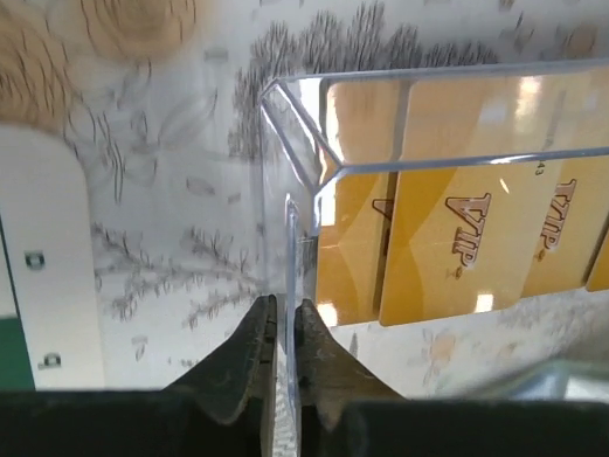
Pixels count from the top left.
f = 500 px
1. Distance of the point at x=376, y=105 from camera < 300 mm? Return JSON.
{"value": true}
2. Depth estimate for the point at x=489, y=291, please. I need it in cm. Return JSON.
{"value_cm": 18.2}
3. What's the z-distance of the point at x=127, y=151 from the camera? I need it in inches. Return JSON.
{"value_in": 5.3}
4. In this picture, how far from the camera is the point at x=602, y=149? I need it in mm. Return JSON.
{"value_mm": 169}
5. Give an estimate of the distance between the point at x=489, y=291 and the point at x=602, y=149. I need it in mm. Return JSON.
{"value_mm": 60}
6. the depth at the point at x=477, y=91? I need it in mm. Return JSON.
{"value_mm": 156}
